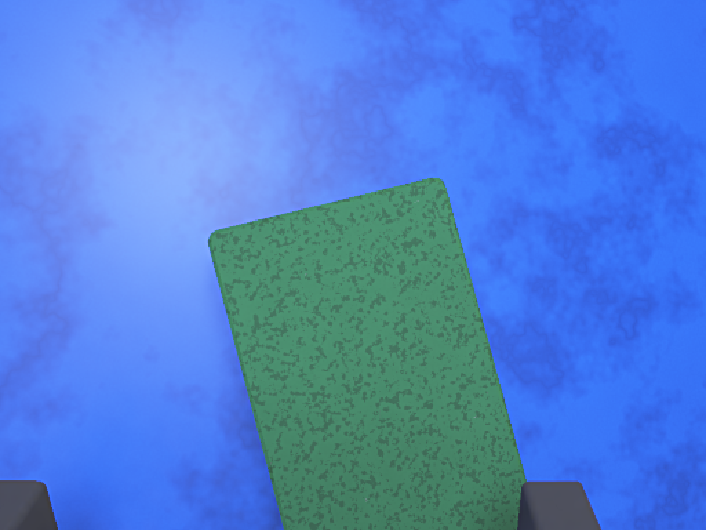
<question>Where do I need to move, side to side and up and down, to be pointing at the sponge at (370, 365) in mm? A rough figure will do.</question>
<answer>Right 20 millimeters / up 17 millimeters.</answer>
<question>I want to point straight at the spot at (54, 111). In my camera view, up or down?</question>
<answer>Up.</answer>
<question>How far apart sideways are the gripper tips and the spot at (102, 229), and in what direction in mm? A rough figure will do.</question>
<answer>Left 65 millimeters.</answer>
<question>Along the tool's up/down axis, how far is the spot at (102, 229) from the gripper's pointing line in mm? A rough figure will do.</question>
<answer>Up 43 millimeters.</answer>
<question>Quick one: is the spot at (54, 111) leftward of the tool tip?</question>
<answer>Yes.</answer>
